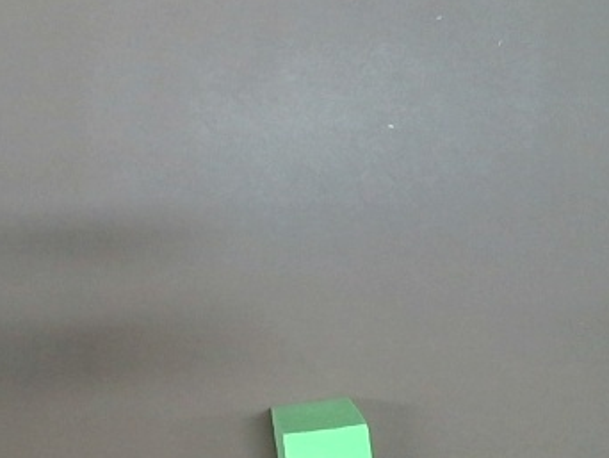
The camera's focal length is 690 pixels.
how far away is the surface at x=20, y=72 from the camera in this shot -> 18.8 inches
how far away is the surface at x=180, y=204 from the camera in this shot -> 19.9 inches
how far away is the surface at x=228, y=419 from the camera in this shot -> 20.7 inches
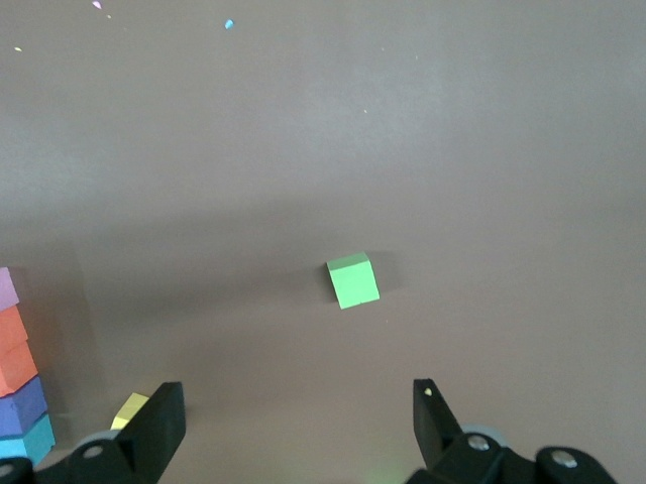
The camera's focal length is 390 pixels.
how far away is the surface at x=417, y=435 from the camera in this shot -> 5.5 inches
how far away is the surface at x=6, y=147 from the camera in this shot -> 21.9 inches
how far away is the surface at x=285, y=274 from the camera in this shot -> 24.1 inches
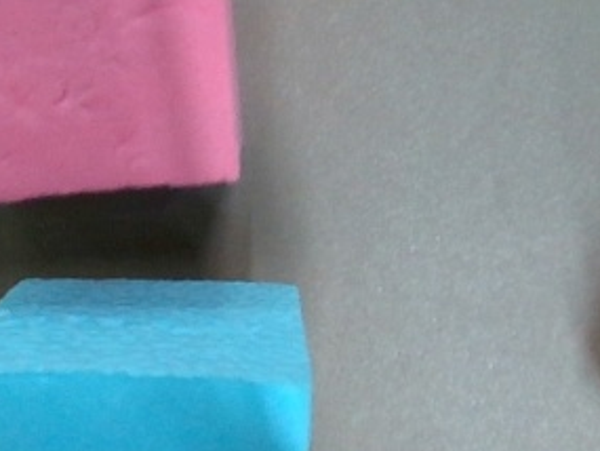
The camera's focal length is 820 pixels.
how far away is the surface at x=133, y=91 from the camera in this shot -> 5.3 inches
how far away is the surface at x=140, y=89 from the camera in this shot -> 5.3 inches
how far away is the surface at x=521, y=395 from the camera in this shot -> 8.2 inches
